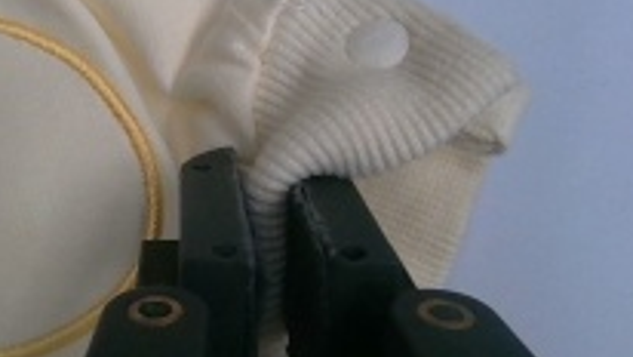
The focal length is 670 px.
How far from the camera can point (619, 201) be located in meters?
0.17

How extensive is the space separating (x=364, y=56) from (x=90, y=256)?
64 mm

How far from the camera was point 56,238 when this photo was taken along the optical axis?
0.13m

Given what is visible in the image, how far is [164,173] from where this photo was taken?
0.382 ft

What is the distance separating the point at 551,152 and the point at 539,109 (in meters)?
0.01

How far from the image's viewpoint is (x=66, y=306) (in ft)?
0.41

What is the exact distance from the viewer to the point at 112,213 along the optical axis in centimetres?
12.2

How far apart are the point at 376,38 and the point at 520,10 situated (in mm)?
71

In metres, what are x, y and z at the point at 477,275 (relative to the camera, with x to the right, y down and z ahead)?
(0.035, 0.021, 0.157)

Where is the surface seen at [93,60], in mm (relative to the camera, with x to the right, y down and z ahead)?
(-40, -21, 114)

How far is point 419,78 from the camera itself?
109 millimetres

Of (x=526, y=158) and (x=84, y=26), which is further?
(x=526, y=158)

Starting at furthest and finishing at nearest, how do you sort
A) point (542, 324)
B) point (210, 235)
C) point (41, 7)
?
point (542, 324) → point (41, 7) → point (210, 235)

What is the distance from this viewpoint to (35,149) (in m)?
0.12

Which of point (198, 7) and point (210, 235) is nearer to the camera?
point (210, 235)

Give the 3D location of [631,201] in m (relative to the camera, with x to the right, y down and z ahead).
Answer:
(0.073, 0.005, 0.172)

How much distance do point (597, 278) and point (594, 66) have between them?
1.99 inches

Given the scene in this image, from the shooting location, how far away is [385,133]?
104mm

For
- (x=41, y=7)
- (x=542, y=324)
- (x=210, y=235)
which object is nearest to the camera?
(x=210, y=235)

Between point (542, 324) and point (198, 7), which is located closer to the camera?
point (198, 7)

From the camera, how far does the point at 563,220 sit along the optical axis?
0.17 meters
